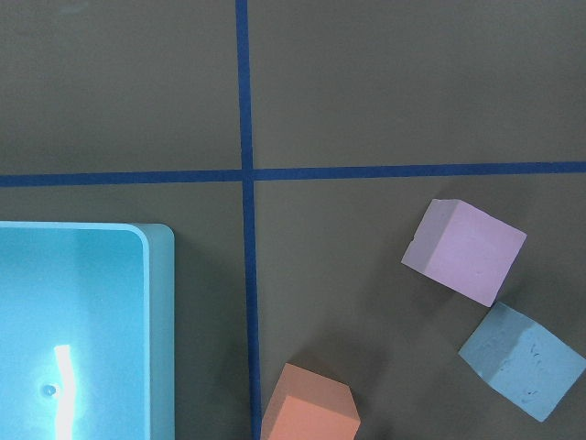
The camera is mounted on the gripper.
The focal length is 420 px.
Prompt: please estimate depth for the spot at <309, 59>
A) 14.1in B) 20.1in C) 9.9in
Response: A

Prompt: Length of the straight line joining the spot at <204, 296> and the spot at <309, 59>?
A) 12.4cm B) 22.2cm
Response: B

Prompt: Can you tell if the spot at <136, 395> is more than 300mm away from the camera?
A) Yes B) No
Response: A

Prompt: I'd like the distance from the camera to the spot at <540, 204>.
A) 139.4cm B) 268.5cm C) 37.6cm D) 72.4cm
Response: C

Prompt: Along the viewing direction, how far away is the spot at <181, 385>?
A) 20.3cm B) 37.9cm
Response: B

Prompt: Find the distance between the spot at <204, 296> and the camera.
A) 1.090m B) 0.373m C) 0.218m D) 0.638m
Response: B

